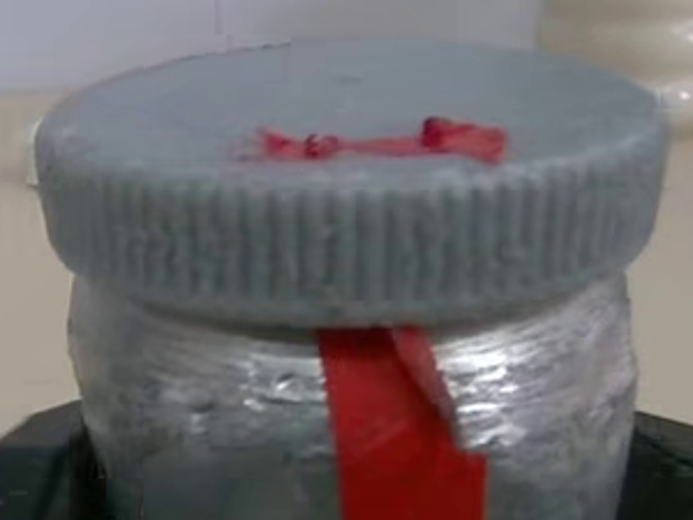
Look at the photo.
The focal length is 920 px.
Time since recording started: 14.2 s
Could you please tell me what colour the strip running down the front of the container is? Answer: Red
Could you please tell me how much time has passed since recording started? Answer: 14.2 seconds have passed since recording started.
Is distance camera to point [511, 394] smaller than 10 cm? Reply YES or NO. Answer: YES
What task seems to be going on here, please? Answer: Possibly gripping or opening a jar
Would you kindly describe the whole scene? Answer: A jar-like container with a wide, ridged grey lid fills most of the view, and its body looks shiny and silvery. A red strip runs down its front, and there is a small red piece or mark on top of the lid. Dark shapes, perhaps gripper fingers, show at the lower corners, with a pale surface and a cream-coloured object behind.
